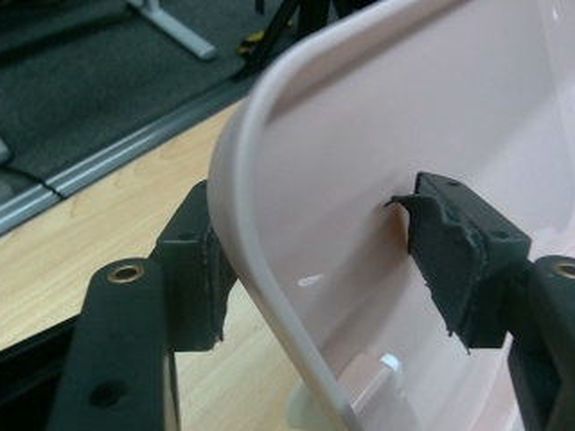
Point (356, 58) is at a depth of 10.4 cm.
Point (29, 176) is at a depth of 116.6 cm.
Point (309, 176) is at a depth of 10.0 cm.
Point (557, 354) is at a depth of 6.0 cm.
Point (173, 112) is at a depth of 136.3 cm.
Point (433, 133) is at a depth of 13.7 cm.
